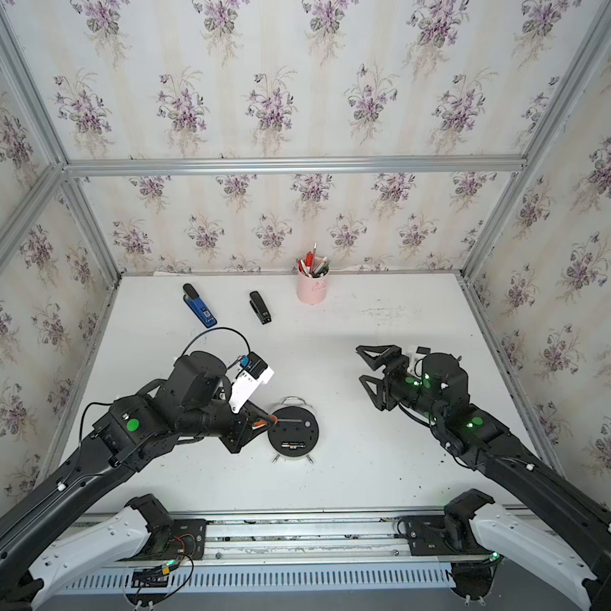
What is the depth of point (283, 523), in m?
0.784
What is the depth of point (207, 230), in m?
1.149
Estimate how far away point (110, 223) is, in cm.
111.4
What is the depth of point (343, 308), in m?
1.149
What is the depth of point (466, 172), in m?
1.014
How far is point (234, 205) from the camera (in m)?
1.088
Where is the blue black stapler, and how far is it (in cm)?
(202, 312), 108.2 cm
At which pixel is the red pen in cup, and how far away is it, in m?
(309, 256), 1.091 m
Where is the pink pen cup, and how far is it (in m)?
(312, 283), 1.085 m
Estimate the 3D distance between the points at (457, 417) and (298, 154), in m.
0.735
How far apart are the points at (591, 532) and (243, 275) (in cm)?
103.3
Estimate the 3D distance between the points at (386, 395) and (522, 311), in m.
0.602
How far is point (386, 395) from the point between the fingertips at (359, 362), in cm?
10.1
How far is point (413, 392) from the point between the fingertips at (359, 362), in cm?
14.7
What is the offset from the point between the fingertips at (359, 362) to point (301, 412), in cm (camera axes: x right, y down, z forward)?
-11.7, 13.2, 9.7
